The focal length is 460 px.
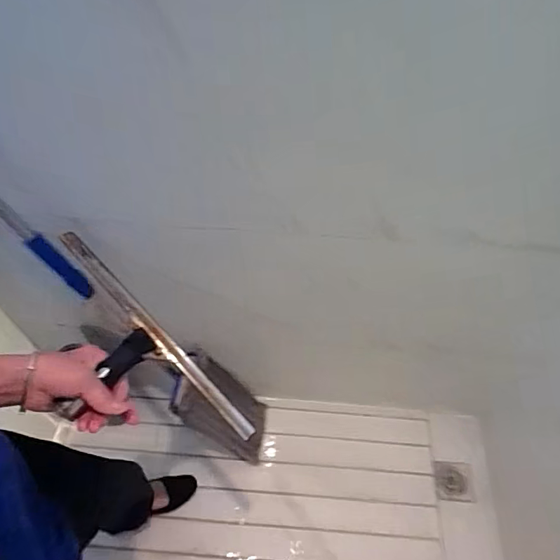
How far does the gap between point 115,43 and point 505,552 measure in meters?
1.227

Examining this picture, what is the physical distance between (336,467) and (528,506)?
45.0cm

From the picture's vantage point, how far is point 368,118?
2.140 feet

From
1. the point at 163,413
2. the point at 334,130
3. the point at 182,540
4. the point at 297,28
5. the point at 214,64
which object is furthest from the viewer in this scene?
the point at 163,413

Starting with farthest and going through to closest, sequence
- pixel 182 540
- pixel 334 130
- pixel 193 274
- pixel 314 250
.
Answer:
pixel 182 540
pixel 193 274
pixel 314 250
pixel 334 130

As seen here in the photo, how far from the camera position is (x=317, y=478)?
1.212m

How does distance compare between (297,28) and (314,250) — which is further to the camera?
(314,250)

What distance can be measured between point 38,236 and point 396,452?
3.348ft

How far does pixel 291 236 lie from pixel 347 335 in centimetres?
35.6

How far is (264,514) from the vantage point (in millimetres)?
1158

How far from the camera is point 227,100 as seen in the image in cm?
61.2

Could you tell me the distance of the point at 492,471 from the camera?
1.147m

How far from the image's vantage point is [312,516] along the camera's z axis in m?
1.162

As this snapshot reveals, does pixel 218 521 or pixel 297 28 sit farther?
pixel 218 521

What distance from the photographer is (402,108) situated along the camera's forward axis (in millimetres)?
646

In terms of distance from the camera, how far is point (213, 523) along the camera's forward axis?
1.140 meters

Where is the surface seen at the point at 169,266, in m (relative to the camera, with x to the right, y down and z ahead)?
(-0.202, -0.025, 0.844)

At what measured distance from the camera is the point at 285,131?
0.664m

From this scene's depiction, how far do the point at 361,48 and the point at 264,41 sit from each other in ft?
0.362

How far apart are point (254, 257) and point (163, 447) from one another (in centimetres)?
69.2

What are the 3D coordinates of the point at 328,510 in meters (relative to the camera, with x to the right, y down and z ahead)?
(0.124, 0.585, 1.171)

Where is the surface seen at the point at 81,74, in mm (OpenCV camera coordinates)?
(-246, -254, 572)
